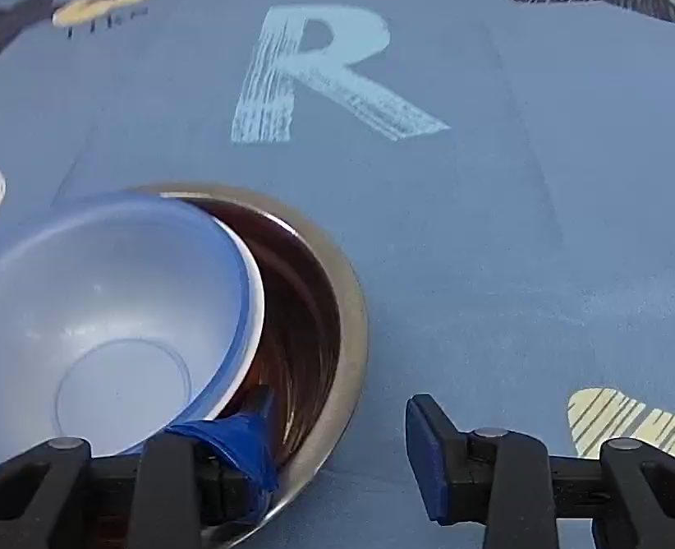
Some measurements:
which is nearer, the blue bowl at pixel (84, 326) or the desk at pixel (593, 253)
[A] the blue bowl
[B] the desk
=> [A]
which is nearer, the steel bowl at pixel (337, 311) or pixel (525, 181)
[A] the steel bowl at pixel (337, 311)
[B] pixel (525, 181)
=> [A]
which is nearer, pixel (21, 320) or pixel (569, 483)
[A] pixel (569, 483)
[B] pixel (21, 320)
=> [A]
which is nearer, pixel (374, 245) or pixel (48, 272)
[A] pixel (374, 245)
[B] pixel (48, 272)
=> [B]
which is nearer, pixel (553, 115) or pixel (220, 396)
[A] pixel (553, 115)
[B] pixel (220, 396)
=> [B]
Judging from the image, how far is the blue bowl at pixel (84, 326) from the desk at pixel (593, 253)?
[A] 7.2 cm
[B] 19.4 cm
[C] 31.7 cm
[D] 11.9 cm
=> [B]
